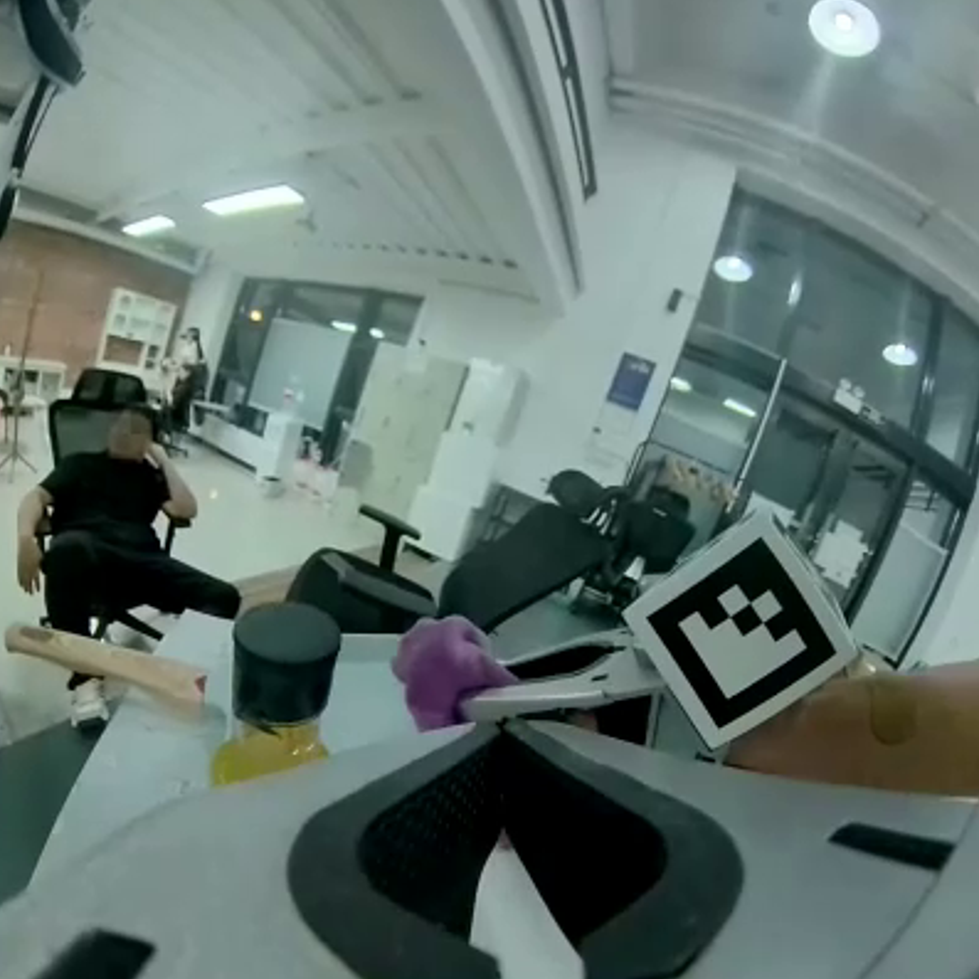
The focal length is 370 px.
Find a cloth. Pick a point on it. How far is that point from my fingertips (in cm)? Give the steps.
Where the fingertips would meet: pixel (516, 710), depth ≈ 11.0 cm
Cloth: pixel (445, 664), depth ≈ 21.1 cm
Ahead = object depth - fingertip depth = 21.1 - 11.0 = 10.1 cm
Right of the fingertips ≈ -3.5 cm
Down from the fingertips ≈ 2.0 cm
Total distance = √(ahead² + right² + down²) = √(10.1² + (-3.5)² + 2.0²) = 10.9 cm
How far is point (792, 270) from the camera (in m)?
2.495
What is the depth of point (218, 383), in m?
4.204
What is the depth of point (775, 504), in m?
2.838
